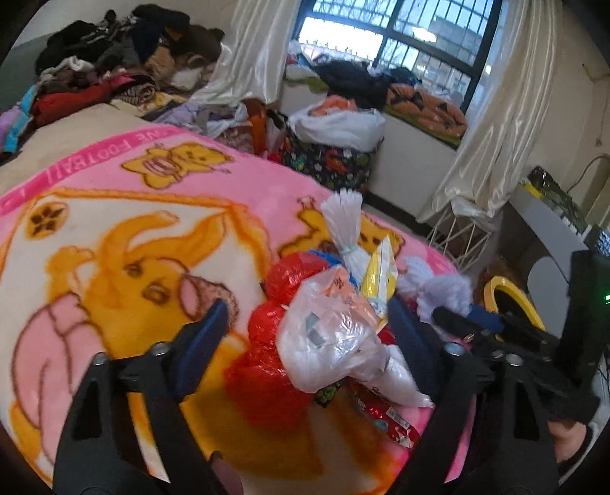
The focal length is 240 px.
Prompt: Does the surface at <439, 249> sit beyond the 300 cm mark from the camera? Return a boolean.
Response: false

Prompt: Camera-to-pink cartoon-bear blanket at <114, 213> range? Measure in cm. Number only.
Response: 24.2

Prompt: How far off is the red plastic bag at <267, 366> from the surface at <439, 249>? Measure in cm. Number only.
Response: 147.3

Prompt: Which is farther out, the surface at <286, 146> or the red plastic bag at <267, 366>?
Response: surface at <286, 146>

